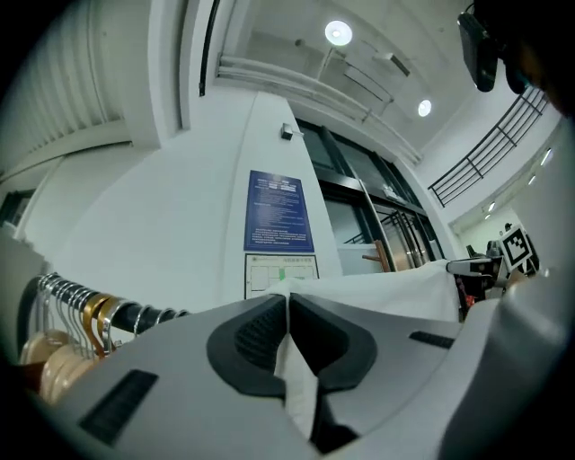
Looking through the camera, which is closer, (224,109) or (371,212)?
(224,109)

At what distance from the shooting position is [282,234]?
0.58m

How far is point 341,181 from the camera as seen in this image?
1478 mm

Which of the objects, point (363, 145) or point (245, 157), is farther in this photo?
point (363, 145)

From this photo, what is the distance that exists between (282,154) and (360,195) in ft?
3.95

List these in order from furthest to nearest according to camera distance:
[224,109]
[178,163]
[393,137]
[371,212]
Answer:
1. [393,137]
2. [371,212]
3. [224,109]
4. [178,163]

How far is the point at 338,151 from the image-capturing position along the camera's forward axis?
2.05m

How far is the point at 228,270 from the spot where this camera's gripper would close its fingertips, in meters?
0.40

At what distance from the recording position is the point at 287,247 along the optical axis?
1.824 ft

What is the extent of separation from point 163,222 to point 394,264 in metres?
1.78

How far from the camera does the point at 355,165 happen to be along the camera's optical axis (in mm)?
2520

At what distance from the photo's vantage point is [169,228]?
0.43 meters

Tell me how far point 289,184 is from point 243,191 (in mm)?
267

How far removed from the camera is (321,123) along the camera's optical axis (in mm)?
2483

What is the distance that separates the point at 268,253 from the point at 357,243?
1.20 metres

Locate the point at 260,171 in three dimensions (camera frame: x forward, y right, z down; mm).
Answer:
(725, -139, -316)

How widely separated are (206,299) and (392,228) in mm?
2228

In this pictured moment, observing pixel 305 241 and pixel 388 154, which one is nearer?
pixel 305 241

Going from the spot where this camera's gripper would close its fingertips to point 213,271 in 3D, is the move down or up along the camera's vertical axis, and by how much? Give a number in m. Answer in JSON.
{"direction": "down", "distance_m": 0.098}

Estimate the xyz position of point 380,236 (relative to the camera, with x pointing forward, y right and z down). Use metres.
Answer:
(1.316, 1.033, 0.101)

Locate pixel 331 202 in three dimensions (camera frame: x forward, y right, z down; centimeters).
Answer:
(153.0, 53.7, -29.2)

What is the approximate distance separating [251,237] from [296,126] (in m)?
1.39

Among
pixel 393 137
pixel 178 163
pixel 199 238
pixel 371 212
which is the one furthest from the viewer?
pixel 393 137

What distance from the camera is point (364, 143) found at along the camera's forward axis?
2.94 metres

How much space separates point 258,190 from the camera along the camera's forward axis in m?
0.65

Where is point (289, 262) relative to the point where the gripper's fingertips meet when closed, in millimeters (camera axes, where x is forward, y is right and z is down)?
(417, 7, 86)

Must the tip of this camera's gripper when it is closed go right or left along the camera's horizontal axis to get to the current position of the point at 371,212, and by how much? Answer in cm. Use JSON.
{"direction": "right", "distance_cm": 99.8}
